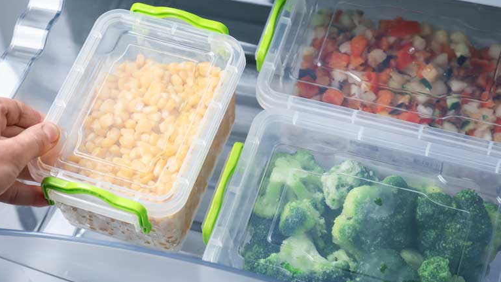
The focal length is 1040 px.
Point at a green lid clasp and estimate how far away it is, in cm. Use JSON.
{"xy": [99, 195], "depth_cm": 75.1}
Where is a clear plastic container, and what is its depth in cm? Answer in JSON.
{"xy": [141, 123], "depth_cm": 81.7}
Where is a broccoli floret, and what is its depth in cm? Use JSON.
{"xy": [304, 265], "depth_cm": 80.2}
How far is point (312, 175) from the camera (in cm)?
84.3
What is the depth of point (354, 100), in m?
0.87
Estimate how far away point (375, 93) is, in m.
0.88
